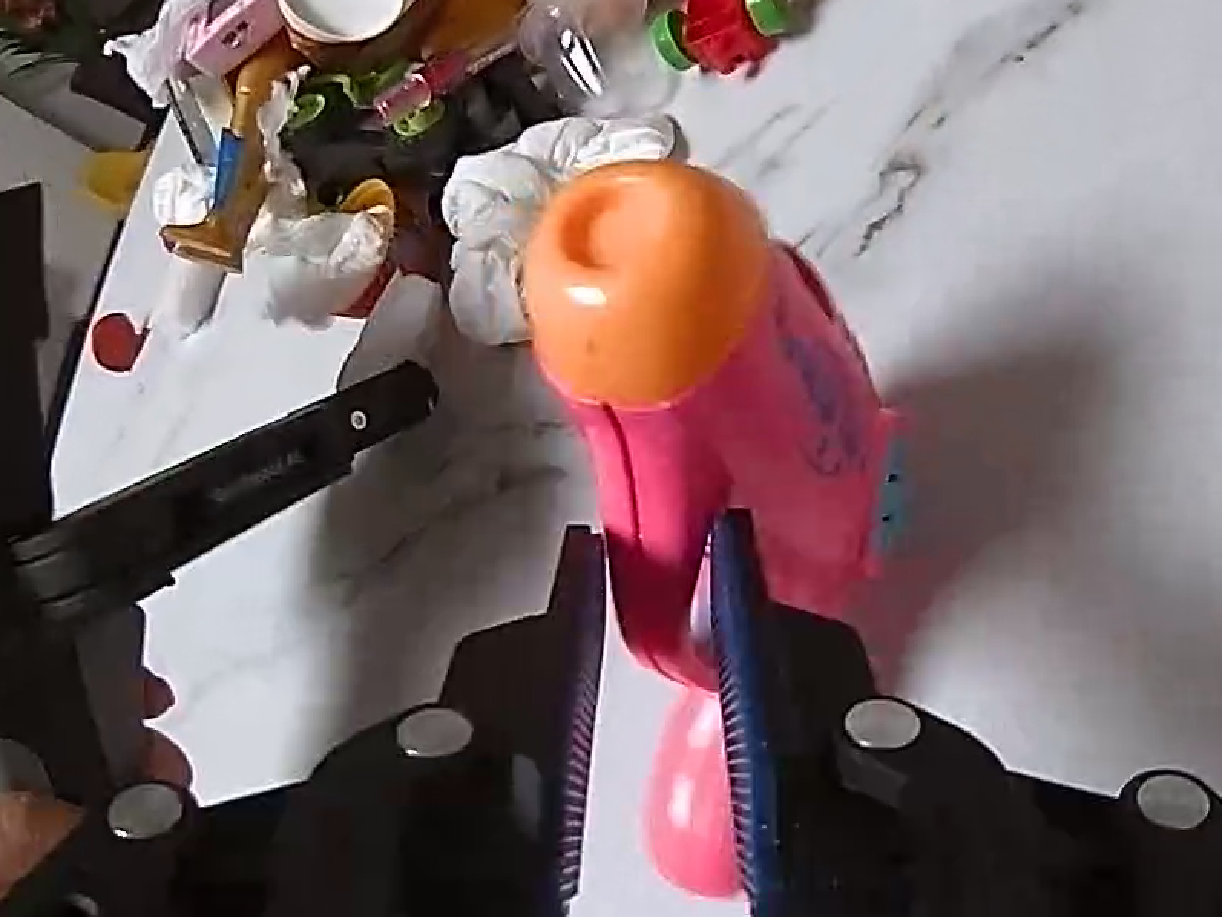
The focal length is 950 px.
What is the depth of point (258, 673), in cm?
30.6
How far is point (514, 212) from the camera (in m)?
0.276
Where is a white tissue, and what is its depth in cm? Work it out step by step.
Pixel: (496, 195)
Opposite edges: (449, 304), (596, 118)
Size in the image = sqrt((596 - 449)**2 + (304 - 118)**2) = 237 px
Physical size ~ 7.3 cm
Distance from the camera = focal length * physical size / size in the image = 950 * 7.3 / 237 = 29.3 cm
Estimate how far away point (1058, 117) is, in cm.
21.2
